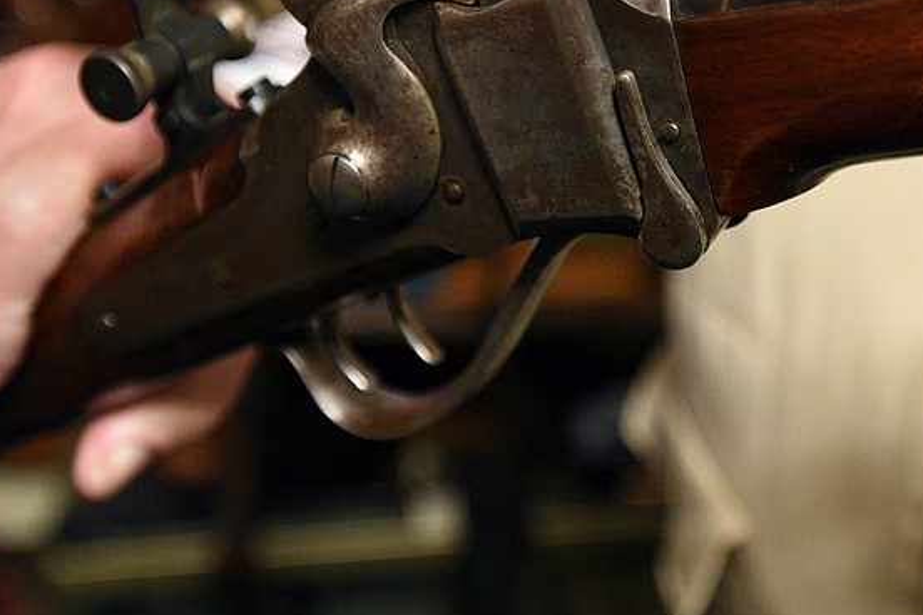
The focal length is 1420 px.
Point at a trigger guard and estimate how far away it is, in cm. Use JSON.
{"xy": [417, 408], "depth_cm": 31.1}
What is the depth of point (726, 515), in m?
0.392
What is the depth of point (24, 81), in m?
0.368
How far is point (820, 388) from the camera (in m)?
0.368
